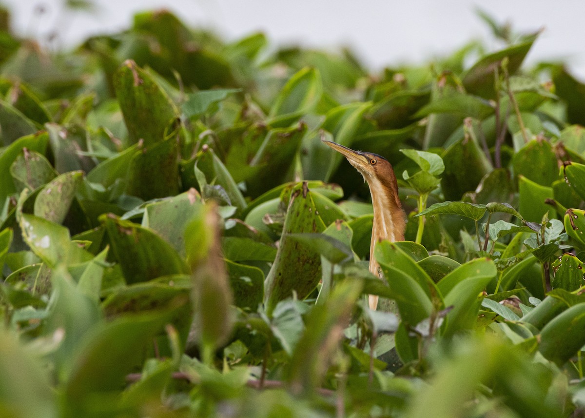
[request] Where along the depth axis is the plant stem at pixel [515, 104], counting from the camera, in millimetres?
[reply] About 1068 millimetres.
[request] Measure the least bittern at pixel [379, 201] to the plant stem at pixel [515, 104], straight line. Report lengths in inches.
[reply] I get 8.2 inches.
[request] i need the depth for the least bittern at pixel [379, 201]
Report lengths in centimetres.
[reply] Roughly 98.0 centimetres from the viewpoint.
